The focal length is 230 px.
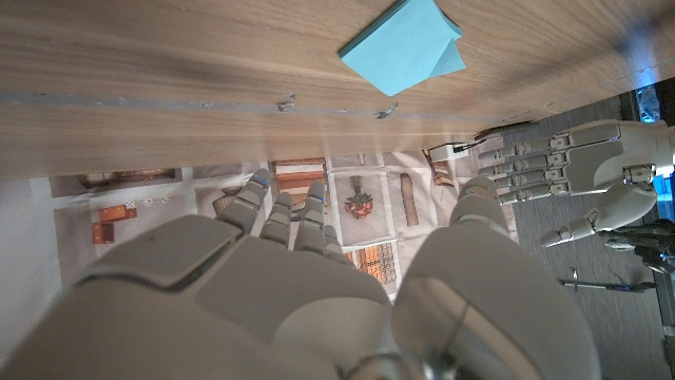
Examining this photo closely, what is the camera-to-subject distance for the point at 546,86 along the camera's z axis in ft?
1.324

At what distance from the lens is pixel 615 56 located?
33.0 cm

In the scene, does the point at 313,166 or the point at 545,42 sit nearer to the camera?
the point at 545,42

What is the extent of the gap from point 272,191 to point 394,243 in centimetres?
39.4

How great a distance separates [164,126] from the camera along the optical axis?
26.5cm

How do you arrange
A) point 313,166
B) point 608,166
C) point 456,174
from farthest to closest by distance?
point 456,174 > point 313,166 > point 608,166

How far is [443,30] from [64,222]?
1.870 feet

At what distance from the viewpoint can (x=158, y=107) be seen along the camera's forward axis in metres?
0.223

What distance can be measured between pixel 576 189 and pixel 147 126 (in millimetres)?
560

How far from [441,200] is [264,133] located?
696 millimetres

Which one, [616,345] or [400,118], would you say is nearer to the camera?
[400,118]

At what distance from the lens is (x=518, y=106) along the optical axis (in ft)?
1.620

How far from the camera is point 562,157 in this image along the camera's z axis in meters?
0.344

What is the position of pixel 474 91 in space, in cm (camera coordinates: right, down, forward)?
(20.2, -15.0, 35.8)

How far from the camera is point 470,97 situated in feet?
1.245

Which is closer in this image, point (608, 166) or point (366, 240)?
point (608, 166)

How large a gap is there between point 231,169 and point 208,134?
0.196 metres

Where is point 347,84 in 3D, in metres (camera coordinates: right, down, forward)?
(0.006, -0.114, 0.256)

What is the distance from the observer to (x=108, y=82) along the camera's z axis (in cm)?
17.7

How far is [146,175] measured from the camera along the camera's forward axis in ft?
1.407

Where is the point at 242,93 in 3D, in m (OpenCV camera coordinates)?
(-0.098, -0.095, 0.231)

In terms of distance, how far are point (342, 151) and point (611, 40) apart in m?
0.450

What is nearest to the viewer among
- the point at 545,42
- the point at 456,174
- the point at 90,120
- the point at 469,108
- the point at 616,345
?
the point at 90,120
